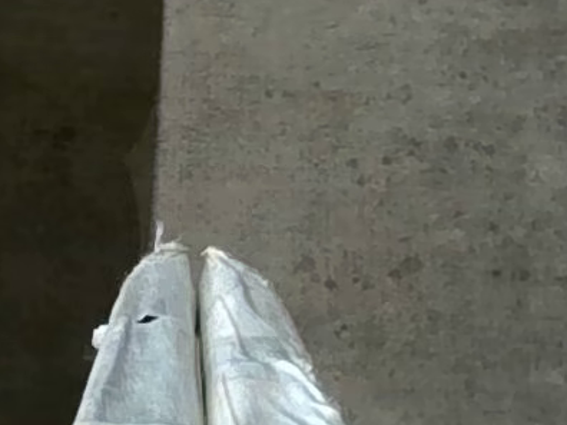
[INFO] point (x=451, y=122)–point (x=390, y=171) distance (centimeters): 6.2
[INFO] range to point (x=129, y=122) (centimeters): 71.3
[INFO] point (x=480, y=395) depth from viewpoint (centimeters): 68.2
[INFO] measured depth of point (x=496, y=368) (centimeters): 69.1
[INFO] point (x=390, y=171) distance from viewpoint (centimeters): 73.0
